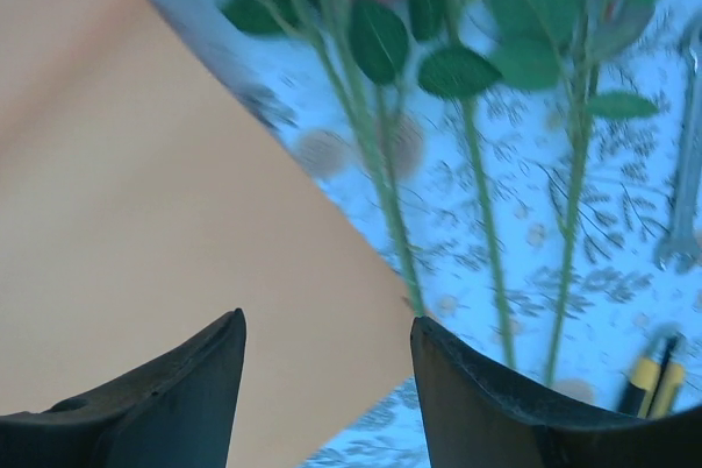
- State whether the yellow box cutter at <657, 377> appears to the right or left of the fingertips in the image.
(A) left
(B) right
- B
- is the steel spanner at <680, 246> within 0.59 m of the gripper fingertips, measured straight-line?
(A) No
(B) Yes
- B
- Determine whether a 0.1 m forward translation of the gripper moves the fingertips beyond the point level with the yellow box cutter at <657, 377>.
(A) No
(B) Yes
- B
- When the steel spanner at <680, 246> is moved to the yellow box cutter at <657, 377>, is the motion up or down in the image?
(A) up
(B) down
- B
